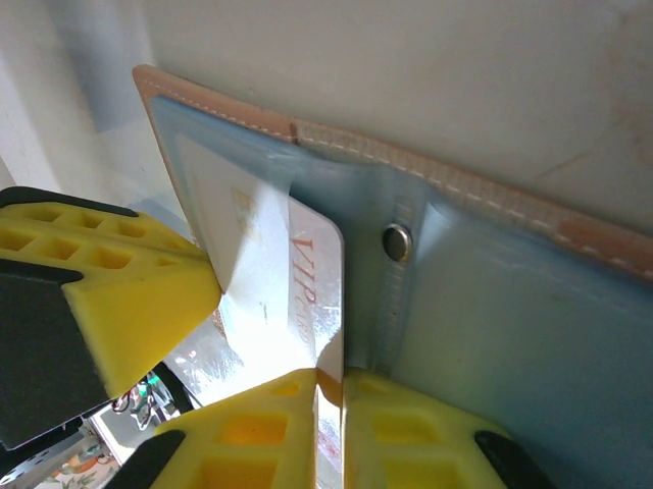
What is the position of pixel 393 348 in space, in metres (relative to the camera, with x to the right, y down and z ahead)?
(0.014, 0.021, 0.081)

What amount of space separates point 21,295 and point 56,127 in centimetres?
16.6

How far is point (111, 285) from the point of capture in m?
0.096

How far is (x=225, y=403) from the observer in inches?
2.84

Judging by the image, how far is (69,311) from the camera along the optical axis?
9.2cm

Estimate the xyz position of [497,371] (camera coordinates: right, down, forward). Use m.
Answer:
(0.028, 0.020, 0.064)

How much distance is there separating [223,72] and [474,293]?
6.7 cm

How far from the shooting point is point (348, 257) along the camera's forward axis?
0.250ft

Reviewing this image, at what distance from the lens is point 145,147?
136 millimetres

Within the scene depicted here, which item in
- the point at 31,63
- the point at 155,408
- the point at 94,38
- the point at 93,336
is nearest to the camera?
the point at 93,336

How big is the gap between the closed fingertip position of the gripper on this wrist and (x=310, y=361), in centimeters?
0.8

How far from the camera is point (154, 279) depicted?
0.104 metres

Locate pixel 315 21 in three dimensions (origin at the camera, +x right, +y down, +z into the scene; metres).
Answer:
(-0.001, -0.035, 0.062)

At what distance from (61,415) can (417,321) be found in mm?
96

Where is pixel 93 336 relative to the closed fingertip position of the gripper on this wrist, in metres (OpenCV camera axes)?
(-0.057, -0.011, 0.002)

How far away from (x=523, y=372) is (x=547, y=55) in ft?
0.145

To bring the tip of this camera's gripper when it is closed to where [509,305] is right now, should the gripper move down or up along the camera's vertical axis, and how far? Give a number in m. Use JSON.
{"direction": "up", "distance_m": 0.025}

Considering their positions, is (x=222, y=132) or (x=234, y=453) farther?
(x=222, y=132)

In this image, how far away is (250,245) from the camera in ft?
0.317

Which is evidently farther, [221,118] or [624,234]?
[221,118]

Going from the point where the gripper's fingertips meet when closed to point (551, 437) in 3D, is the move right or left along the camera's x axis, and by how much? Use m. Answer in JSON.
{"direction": "right", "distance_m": 0.035}

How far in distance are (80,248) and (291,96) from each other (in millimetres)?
73

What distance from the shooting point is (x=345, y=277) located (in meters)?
0.080

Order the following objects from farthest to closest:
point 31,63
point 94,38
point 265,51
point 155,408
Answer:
point 155,408, point 31,63, point 94,38, point 265,51

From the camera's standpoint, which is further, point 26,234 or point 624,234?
point 26,234

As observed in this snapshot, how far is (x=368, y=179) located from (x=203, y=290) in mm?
72

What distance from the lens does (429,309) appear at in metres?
0.069
